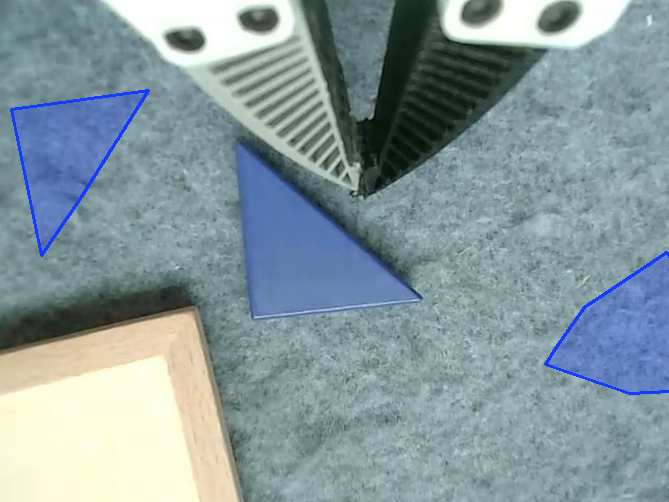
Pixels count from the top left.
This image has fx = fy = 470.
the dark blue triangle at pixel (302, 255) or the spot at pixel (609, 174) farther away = spot at pixel (609, 174)
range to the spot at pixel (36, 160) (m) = 0.118
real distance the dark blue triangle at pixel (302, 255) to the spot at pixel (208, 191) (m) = 0.031
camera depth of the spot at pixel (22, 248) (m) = 0.120
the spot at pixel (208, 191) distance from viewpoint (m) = 0.126
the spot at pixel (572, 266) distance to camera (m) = 0.146
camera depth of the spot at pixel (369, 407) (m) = 0.138
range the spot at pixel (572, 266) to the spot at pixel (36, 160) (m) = 0.152
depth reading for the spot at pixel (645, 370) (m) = 0.153
